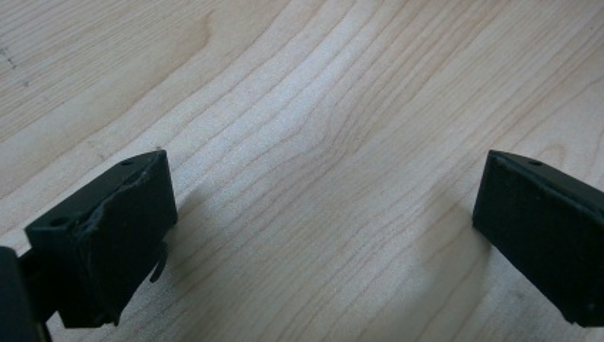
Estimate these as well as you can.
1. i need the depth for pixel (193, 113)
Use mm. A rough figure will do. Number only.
109
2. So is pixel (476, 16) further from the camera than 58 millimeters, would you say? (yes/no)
Yes
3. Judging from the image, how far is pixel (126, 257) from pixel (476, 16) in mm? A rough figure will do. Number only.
152
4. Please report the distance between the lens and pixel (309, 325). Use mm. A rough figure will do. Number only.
83
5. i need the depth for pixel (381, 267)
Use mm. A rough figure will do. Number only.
89
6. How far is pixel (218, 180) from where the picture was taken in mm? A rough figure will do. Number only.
100
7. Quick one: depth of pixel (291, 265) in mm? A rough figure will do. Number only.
90
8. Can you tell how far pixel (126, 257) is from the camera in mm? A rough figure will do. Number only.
65
